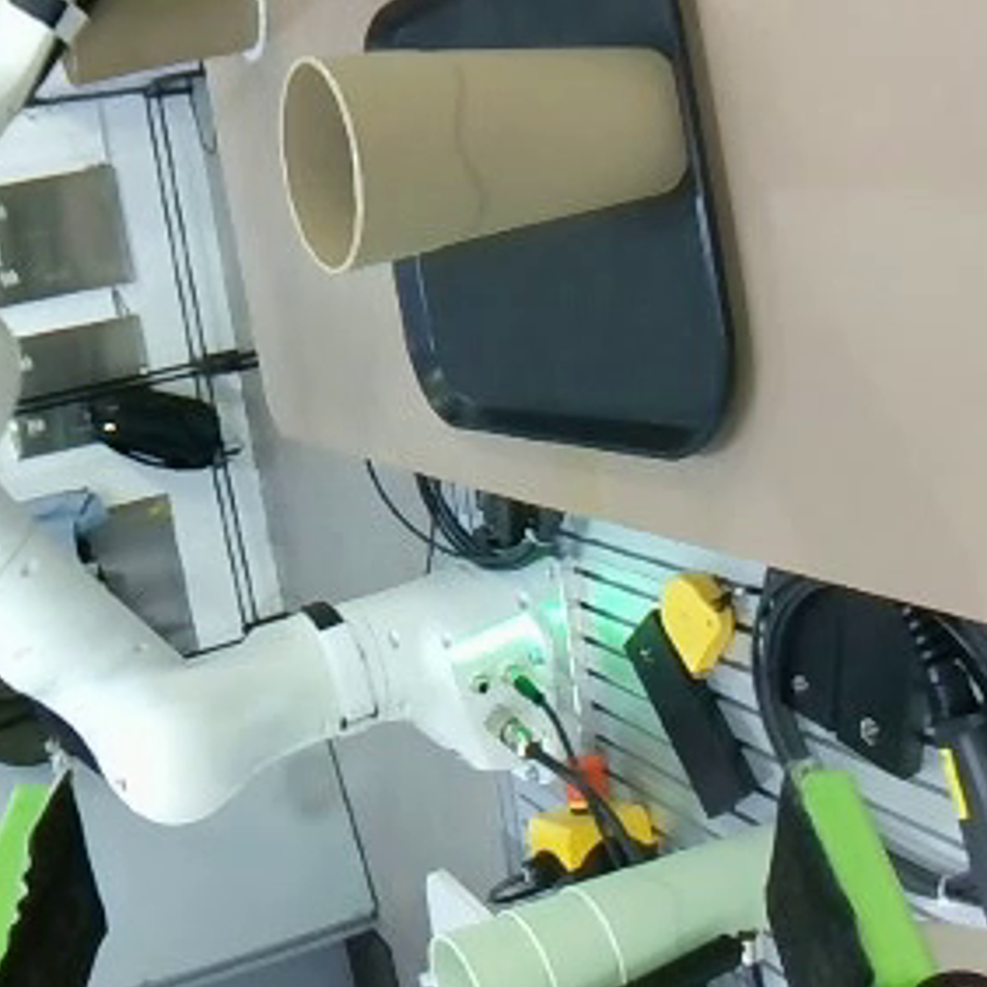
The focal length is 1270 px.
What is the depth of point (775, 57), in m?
0.46
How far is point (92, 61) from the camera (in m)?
0.95
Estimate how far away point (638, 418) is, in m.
0.61
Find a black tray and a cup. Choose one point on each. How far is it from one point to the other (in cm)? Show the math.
Black tray: at (582, 330), depth ≈ 64.4 cm
Cup: at (418, 155), depth ≈ 45.7 cm
Gap across the image ≈ 9.8 cm
Depth gap = 64.4 - 45.7 = 18.7 cm
Straight-line distance = √(gap across the image² + depth gap²) = √(9.8² + 18.7²) = 21.1 cm
